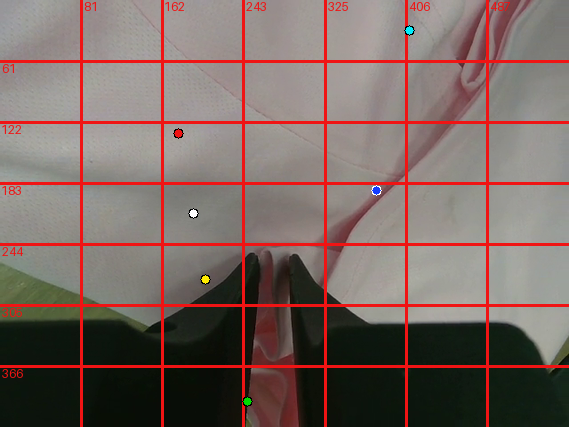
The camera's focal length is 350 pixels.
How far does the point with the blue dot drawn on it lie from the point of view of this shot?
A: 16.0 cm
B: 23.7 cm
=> A
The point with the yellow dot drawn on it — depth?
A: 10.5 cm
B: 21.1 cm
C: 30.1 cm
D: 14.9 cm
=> D
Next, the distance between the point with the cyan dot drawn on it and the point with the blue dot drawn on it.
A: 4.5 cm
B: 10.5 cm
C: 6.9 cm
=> C
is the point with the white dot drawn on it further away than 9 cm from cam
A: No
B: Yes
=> B
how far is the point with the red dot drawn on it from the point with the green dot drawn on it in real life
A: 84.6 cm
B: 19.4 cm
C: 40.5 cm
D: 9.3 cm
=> D
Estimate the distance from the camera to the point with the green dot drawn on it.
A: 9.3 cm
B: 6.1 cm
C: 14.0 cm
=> A
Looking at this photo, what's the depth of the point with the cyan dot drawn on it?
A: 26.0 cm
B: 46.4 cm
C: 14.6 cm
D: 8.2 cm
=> C
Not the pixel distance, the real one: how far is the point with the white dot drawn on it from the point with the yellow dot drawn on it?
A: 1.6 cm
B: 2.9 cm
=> B
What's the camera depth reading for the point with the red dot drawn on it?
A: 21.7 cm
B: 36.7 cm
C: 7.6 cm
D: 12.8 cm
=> D
